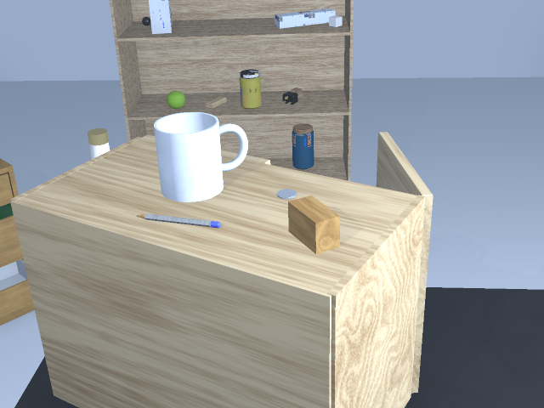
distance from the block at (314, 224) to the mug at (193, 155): 19 centimetres
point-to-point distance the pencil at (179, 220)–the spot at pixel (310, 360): 22 centimetres
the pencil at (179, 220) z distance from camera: 78 centimetres
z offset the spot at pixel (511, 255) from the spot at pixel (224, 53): 51 centimetres
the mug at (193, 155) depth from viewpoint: 81 centimetres
